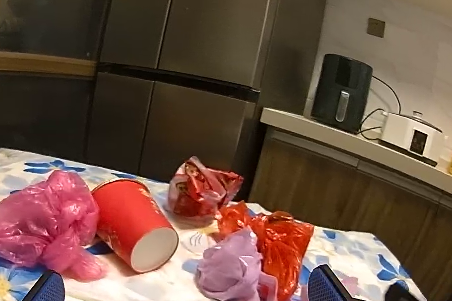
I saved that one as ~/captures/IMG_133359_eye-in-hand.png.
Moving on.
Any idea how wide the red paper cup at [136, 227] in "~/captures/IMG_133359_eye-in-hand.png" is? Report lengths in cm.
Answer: Around 6.0 centimetres
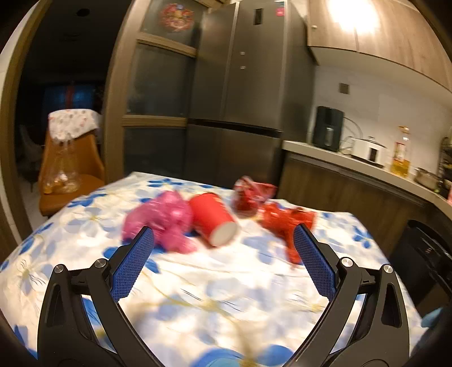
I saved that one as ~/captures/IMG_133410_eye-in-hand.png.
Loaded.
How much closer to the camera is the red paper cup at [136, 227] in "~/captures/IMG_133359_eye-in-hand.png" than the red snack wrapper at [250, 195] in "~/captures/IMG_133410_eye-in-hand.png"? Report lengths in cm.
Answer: 8.7 centimetres
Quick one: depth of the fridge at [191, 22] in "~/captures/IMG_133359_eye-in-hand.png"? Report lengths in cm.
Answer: Around 87.7 centimetres
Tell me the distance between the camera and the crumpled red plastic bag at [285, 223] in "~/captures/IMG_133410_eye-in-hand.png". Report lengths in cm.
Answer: Around 28.8 centimetres
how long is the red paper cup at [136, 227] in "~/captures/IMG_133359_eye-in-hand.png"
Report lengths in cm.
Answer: Around 9.9 centimetres
